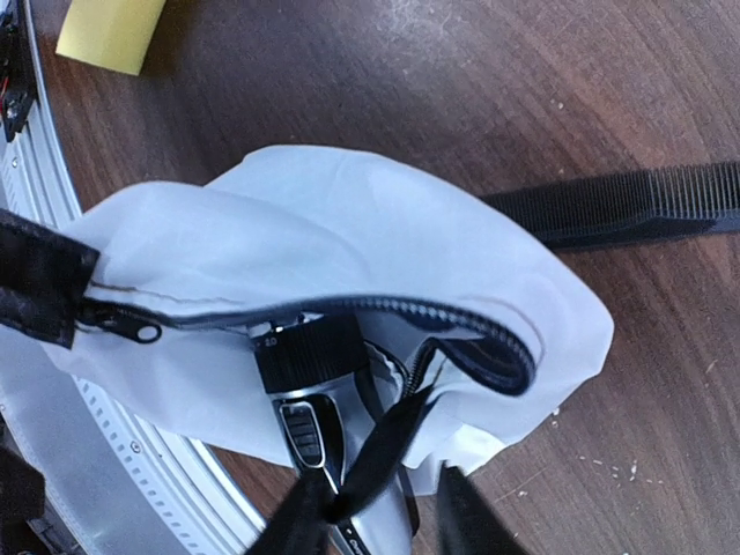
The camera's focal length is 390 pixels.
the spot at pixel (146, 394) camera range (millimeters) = 105
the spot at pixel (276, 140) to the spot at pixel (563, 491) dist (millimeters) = 193
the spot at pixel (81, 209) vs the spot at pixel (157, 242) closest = spot at pixel (157, 242)
